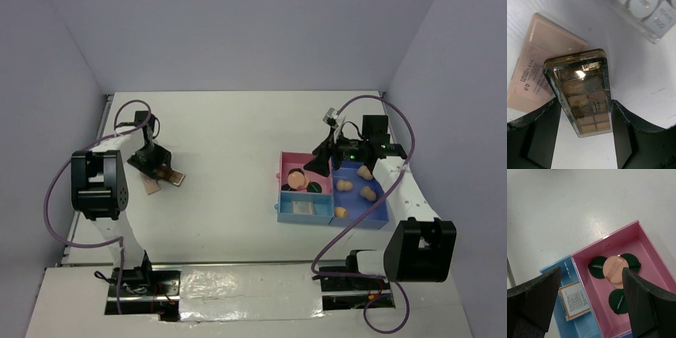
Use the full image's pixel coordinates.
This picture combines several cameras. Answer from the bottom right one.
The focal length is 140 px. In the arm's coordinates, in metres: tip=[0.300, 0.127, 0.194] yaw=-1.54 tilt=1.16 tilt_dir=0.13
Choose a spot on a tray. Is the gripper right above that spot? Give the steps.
Tray: at (646, 235)
Going straight down, the gripper lands at: (609, 280)
Offset right in the picture ≈ 0.075 m
Offset up in the picture ≈ 0.076 m
Picture right, in the arm's axes = (cos(yaw), sin(yaw)) = (cos(-1.54), sin(-1.54)) = (0.031, -1.000)
Picture up, in the arm's axes = (-sin(yaw), cos(yaw)) = (1.000, 0.031)
Move = offset right * picture right + offset up * picture up = 0.075 * (0.031, -1.000) + 0.076 * (1.000, 0.031) = (0.078, -0.073) m
Goal = tip + move = (0.300, 0.127) + (0.078, -0.073) = (0.378, 0.054) m
Distance to move = sqrt(0.078^2 + (-0.073)^2) = 0.107 m
Lined up (within 0.02 m)? 0.107 >= 0.02, so no
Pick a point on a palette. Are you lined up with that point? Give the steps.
Palette: at (573, 300)
Going straight down, the gripper lands at: (609, 280)
Offset right in the picture ≈ -0.077 m
Offset up in the picture ≈ -0.040 m
Picture right, in the arm's axes = (cos(yaw), sin(yaw)) = (cos(-1.54), sin(-1.54)) = (0.031, -1.000)
Picture up, in the arm's axes = (-sin(yaw), cos(yaw)) = (1.000, 0.031)
Move = offset right * picture right + offset up * picture up = -0.077 * (0.031, -1.000) + (-0.040) * (1.000, 0.031) = (-0.042, 0.076) m
Goal = tip + move = (0.300, 0.127) + (-0.042, 0.076) = (0.258, 0.203) m
Distance to move = sqrt((-0.042)^2 + 0.076^2) = 0.087 m
Lined up (within 0.02 m)? 0.087 >= 0.02, so no
